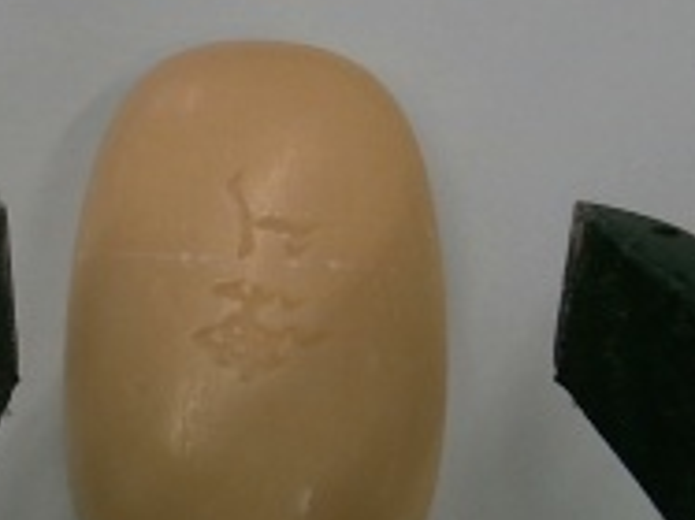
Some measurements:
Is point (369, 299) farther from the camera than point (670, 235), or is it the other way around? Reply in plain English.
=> Point (369, 299) sits farther back.
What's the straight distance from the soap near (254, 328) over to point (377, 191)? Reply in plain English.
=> Just about 1 inch.
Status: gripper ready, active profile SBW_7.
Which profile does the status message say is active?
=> The active profile is SBW_7.
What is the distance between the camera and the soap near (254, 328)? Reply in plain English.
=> I'd estimate 4 inches.
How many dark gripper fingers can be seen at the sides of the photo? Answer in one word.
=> Two
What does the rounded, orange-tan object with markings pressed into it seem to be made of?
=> It seems to be made of soap.
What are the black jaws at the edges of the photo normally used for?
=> They are normally used for gripping and holding objects.
